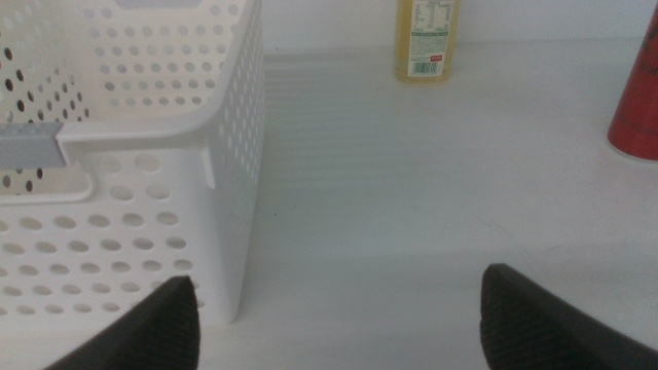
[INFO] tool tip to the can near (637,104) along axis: 26.7 cm
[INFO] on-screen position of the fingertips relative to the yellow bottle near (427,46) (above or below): below
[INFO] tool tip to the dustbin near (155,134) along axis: 7.1 cm
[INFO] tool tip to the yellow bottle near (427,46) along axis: 40.6 cm
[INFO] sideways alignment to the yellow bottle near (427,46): right by 9.9 cm
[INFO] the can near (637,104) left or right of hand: right
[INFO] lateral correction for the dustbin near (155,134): left by 6.9 cm
